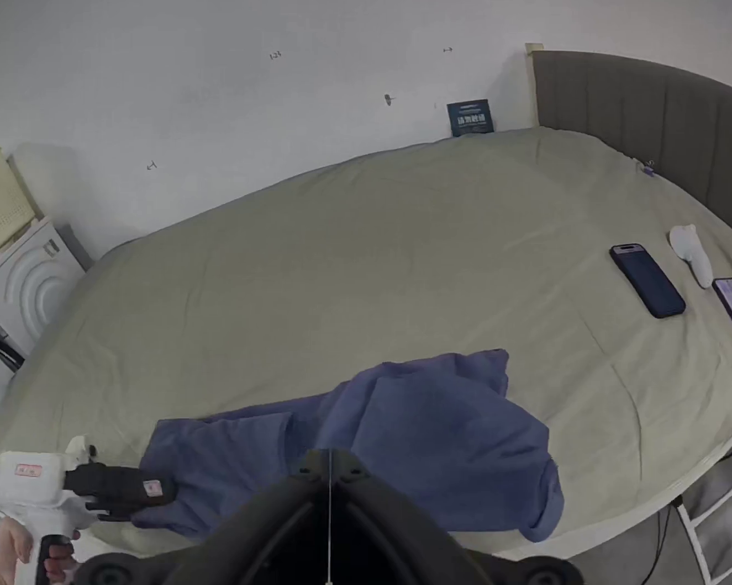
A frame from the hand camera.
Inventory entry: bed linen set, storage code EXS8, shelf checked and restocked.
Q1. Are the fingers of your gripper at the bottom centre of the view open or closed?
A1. Closed, tips together

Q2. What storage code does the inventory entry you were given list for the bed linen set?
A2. The storage code listed is EXS8.

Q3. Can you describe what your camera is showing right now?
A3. I see a bed with a greenish-beige sheet against a pale wall, with a crumpled blue cloth near my gripper, a few small devices on the right, and a hand holding a white and black device on the left.

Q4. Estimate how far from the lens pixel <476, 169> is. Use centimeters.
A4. 74.8 centimetres.

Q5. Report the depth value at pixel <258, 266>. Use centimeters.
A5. 60.2 centimetres.

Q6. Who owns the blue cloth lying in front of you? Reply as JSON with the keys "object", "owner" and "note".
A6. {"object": "blue cloth", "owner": null, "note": "I can't tell who owns it from the photo."}

